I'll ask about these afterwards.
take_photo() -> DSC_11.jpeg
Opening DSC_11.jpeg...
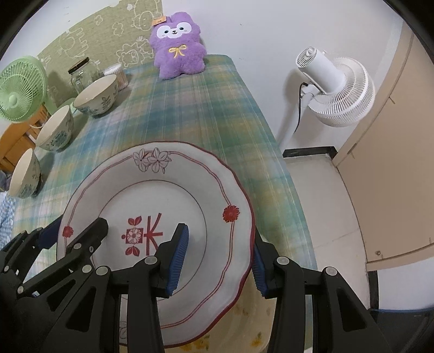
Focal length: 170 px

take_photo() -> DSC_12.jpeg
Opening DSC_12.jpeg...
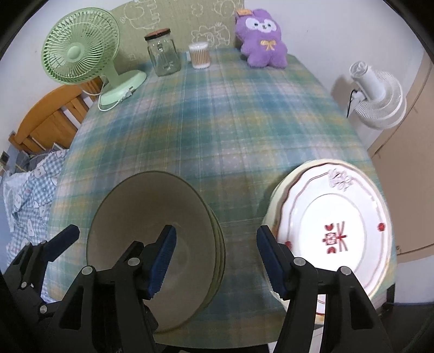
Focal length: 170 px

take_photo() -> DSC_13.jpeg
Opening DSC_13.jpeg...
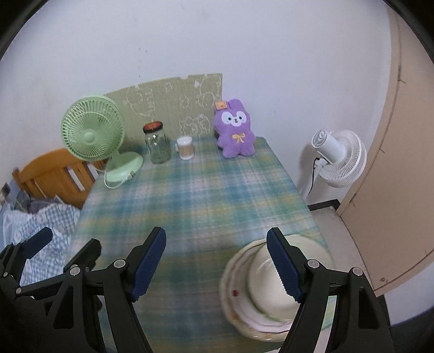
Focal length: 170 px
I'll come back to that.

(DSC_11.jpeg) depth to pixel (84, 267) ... 6.3 centimeters
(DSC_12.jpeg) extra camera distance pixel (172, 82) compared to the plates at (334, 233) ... 20.6 centimeters
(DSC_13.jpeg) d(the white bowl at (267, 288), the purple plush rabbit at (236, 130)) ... 48.9 centimeters
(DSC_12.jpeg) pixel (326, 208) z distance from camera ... 17.2 centimeters
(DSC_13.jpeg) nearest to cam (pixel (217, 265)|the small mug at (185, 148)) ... pixel (217, 265)
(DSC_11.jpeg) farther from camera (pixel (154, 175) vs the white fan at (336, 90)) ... the white fan at (336, 90)
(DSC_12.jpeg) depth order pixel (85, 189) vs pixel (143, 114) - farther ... pixel (143, 114)
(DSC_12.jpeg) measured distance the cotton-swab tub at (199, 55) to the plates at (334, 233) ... 48.1 centimeters
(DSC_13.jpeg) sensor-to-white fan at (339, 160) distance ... 58.5 centimeters
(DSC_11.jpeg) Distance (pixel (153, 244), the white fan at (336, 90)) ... 59.4 centimeters
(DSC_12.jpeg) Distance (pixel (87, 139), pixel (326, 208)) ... 50.5 centimeters
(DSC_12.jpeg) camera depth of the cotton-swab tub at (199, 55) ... 34.5 centimeters
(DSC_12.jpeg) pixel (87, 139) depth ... 31.8 centimeters
